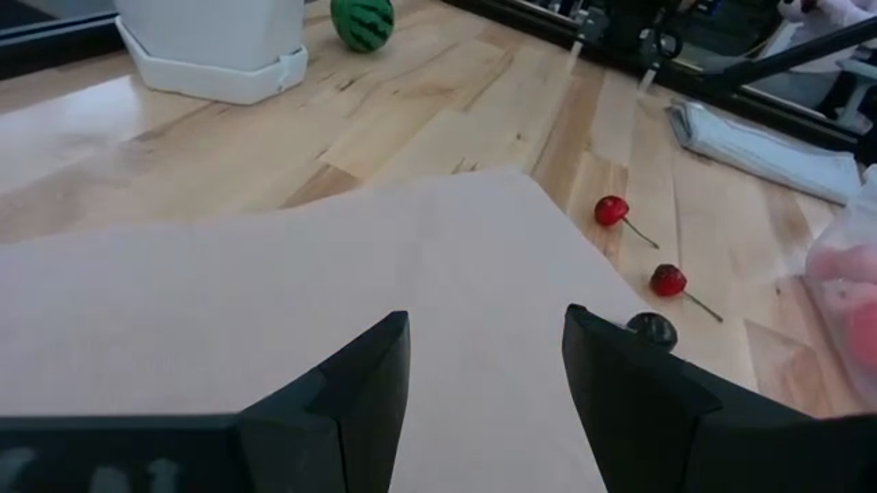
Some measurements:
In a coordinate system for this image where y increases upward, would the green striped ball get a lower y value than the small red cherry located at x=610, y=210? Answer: No.
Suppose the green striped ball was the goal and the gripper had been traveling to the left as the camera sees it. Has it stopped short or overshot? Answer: Stopped short.
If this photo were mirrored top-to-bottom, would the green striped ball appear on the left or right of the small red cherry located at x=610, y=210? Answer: Left.
